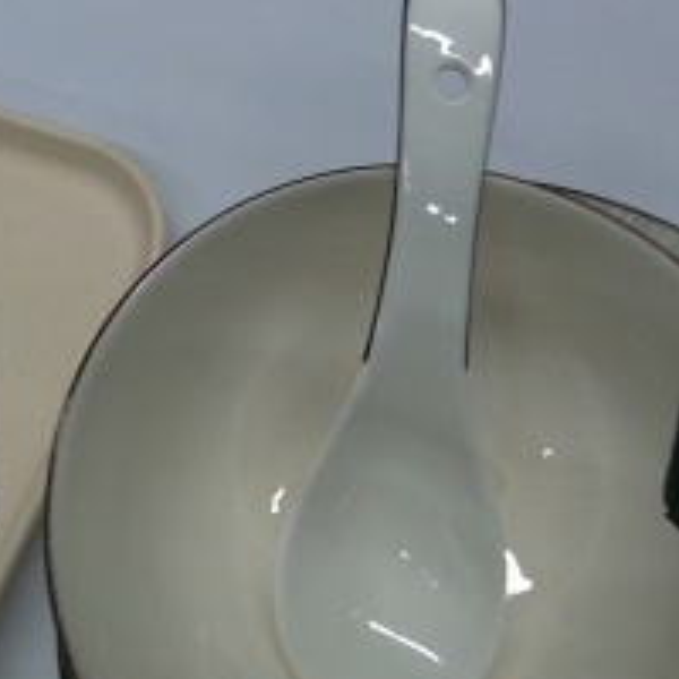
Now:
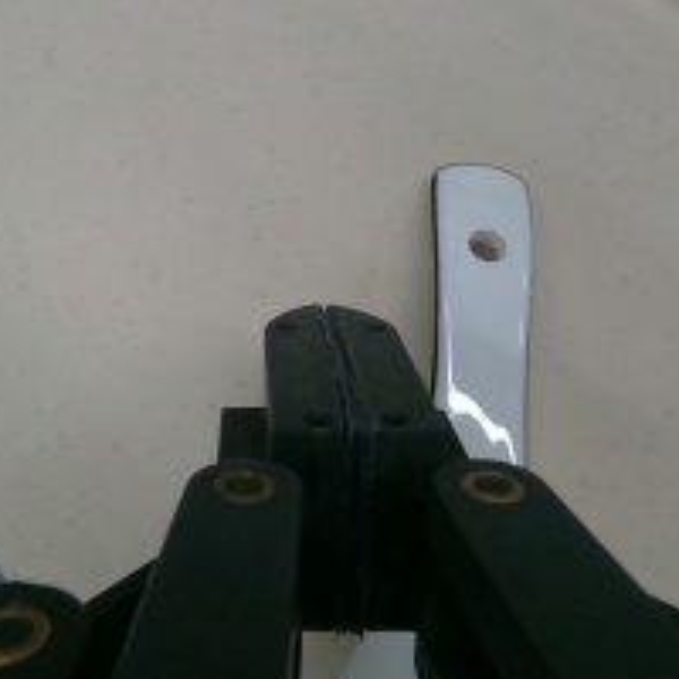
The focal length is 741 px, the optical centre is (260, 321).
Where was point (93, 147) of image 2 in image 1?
out of view
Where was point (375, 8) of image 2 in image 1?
out of view
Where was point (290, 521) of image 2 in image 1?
on the gripper
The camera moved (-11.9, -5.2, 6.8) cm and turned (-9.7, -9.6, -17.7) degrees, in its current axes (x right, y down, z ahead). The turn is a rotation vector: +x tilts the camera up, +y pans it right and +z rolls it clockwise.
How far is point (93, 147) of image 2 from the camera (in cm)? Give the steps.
Same point in image 1: out of view, so can't triangulate
Depth by eye ~ 14.5 cm
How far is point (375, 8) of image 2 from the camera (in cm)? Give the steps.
Same point in image 1: out of view, so can't triangulate
Depth by eye ~ 15.1 cm
